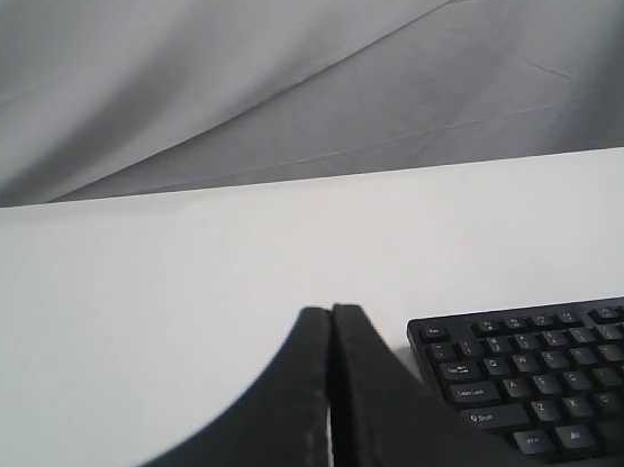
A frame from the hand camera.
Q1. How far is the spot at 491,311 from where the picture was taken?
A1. 0.396 m

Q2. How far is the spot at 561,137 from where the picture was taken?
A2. 1.023 m

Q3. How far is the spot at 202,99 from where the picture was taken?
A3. 0.881 m

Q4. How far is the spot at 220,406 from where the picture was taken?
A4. 0.363 m

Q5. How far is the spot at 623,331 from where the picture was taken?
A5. 0.366 m

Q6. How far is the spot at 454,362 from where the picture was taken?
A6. 0.347 m

